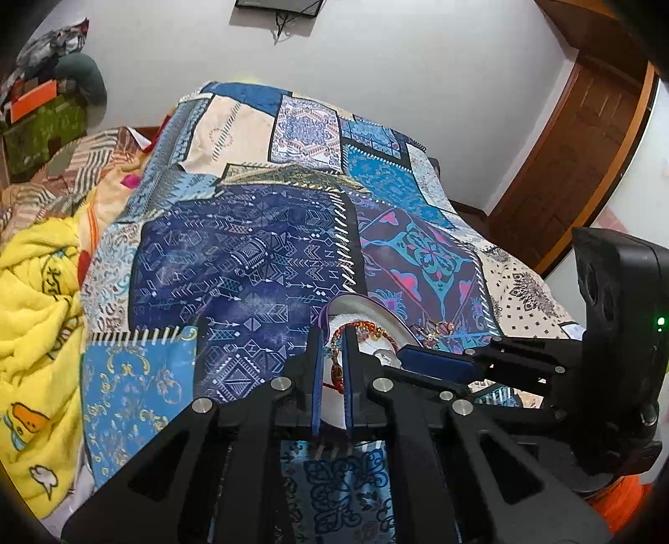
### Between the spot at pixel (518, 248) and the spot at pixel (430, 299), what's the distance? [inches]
76.9 in.

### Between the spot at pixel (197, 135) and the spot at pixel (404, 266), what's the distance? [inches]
16.4 in.

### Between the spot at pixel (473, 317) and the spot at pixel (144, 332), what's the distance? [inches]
13.2 in.

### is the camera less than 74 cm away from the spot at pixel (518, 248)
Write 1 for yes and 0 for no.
0

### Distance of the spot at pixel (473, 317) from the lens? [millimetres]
274 mm.

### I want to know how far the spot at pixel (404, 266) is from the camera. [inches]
10.2 in.

